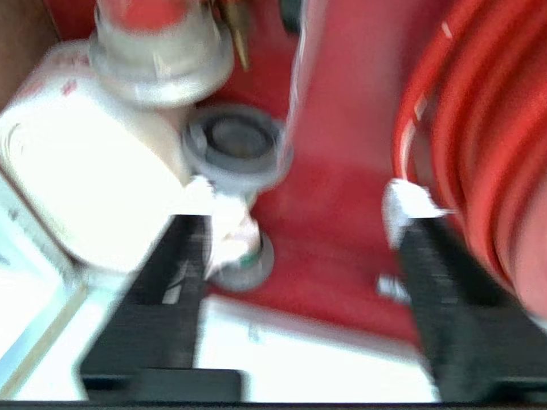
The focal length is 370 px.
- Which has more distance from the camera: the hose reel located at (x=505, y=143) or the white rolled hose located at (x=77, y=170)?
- The white rolled hose is farther.
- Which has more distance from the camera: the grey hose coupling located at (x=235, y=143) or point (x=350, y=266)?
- Point (x=350, y=266) is farther.
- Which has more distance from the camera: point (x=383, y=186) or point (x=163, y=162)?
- Point (x=383, y=186) is farther.
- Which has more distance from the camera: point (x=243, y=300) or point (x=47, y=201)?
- Point (x=243, y=300) is farther.
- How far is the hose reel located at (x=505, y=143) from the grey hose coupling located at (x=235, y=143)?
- Estimated: 22.7 centimetres.
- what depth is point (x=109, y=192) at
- That's 35.1 centimetres.
